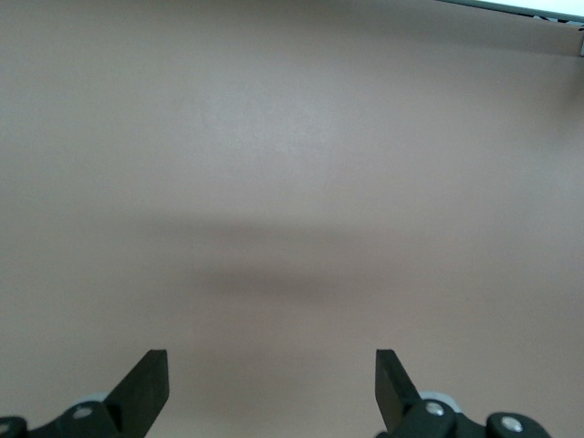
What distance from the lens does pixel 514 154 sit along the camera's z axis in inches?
20.67

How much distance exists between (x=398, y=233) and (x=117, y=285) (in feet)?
1.416

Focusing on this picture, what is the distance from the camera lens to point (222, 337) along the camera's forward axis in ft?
1.800

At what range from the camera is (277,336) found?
553 mm

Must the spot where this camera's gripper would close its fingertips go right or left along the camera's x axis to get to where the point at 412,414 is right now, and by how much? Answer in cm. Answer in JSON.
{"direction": "right", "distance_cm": 4.5}

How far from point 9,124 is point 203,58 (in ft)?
0.919

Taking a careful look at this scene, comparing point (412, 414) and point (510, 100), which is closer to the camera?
point (412, 414)

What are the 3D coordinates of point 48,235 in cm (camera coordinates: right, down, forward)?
(-35.8, 1.9, 51.1)

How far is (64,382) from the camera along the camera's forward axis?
55.1 cm

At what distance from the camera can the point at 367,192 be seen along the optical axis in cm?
52.2

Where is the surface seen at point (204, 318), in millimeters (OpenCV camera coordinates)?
(-138, 146, 543)

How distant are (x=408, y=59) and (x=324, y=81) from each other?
123 millimetres

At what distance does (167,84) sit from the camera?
0.485m

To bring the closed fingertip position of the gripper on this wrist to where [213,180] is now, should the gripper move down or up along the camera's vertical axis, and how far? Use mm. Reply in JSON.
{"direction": "up", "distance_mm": 124}

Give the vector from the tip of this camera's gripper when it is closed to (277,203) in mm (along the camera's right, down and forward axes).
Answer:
(-15, -90, 355)

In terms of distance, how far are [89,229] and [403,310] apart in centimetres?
48.8

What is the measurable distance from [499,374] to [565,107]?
429mm

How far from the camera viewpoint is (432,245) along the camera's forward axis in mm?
541

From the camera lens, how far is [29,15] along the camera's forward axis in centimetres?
46.2

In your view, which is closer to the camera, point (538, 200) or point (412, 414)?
point (412, 414)

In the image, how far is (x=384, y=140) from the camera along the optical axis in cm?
51.0

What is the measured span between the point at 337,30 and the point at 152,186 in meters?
0.339

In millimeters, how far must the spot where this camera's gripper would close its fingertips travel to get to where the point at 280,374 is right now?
440

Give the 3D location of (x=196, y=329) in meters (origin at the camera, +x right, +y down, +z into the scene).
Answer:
(-0.152, 0.165, 0.545)
